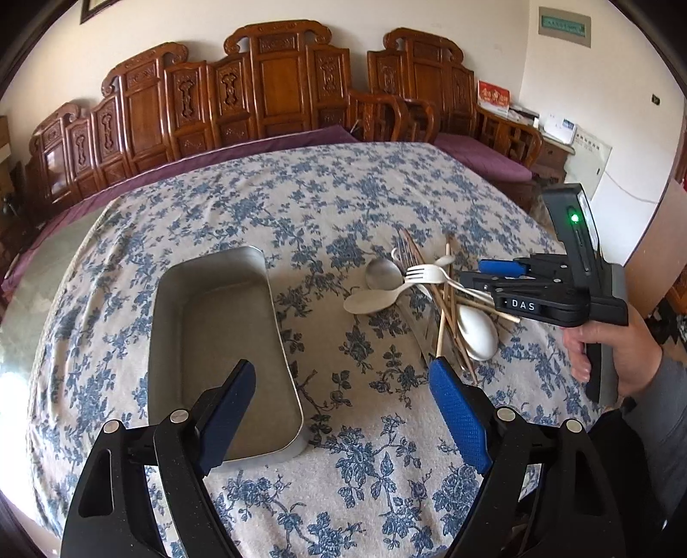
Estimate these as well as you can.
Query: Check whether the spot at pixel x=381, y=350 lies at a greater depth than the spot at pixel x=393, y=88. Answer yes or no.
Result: No
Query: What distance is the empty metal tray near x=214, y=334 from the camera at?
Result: Around 25.2 cm
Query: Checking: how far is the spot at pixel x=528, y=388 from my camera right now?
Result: Around 21.5 cm
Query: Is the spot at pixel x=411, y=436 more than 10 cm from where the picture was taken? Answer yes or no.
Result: Yes
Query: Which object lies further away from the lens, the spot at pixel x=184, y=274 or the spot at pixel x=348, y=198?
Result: The spot at pixel x=348, y=198
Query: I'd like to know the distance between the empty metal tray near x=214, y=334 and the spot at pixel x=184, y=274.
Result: Around 7.6 cm
